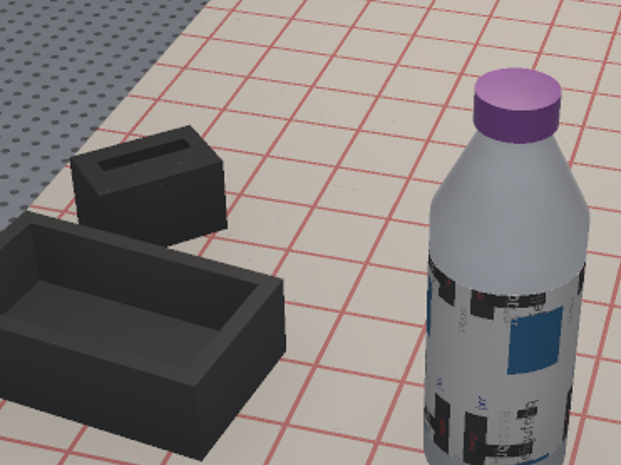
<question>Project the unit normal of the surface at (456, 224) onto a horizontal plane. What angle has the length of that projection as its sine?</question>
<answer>64°</answer>
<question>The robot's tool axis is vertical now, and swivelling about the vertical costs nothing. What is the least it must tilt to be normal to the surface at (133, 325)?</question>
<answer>0°</answer>
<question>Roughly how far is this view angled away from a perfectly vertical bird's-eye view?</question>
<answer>55°</answer>
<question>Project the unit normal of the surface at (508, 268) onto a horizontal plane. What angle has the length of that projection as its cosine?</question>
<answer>0°</answer>
